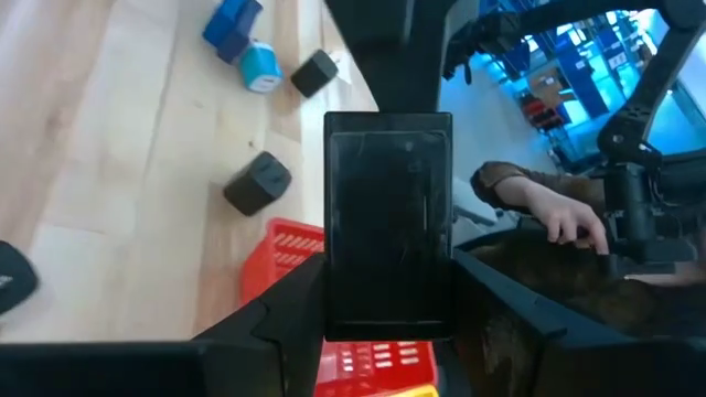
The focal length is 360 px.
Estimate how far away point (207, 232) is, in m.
0.254
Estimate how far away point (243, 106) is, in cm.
32.6
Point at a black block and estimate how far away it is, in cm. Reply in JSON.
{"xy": [258, 185], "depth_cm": 25.5}
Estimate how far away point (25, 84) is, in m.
0.207
